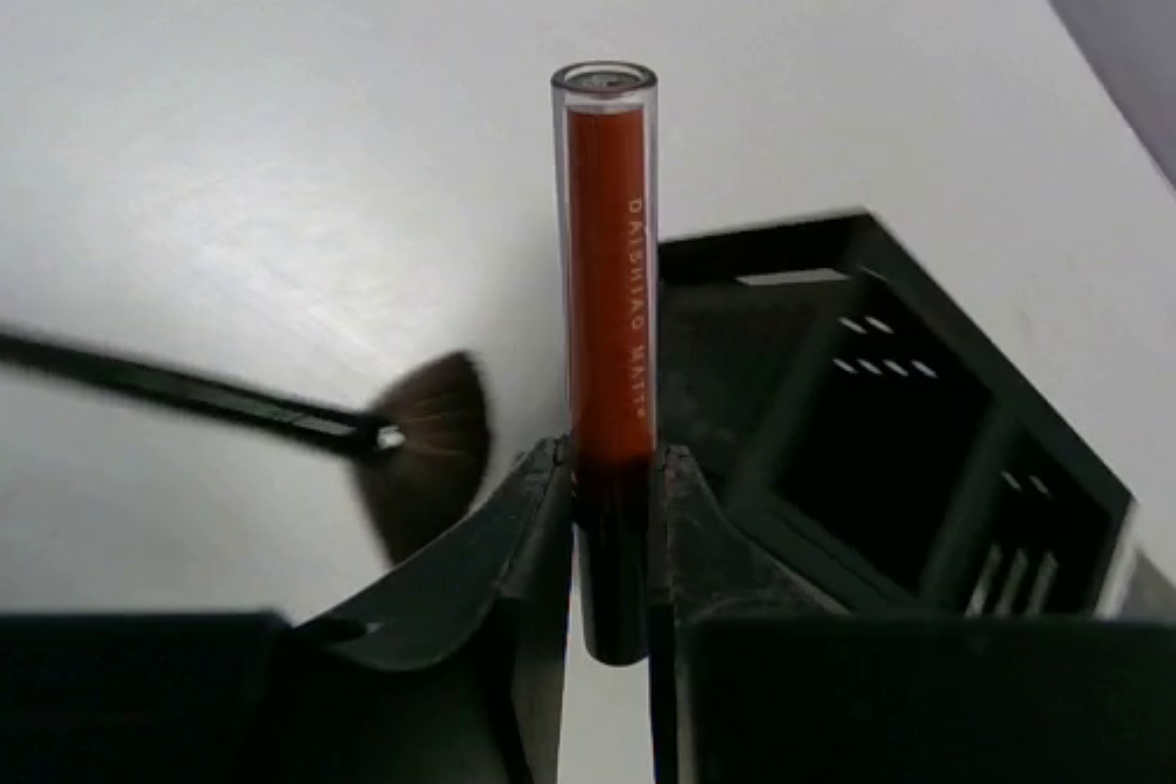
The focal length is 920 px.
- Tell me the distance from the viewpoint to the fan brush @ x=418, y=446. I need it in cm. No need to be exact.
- Around 33cm.
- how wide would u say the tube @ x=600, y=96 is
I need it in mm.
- That'd be about 12mm.
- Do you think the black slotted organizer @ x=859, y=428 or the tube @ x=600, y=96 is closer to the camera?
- Should be the tube.
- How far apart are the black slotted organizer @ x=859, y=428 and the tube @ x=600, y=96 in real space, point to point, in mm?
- About 278mm, straight-line.
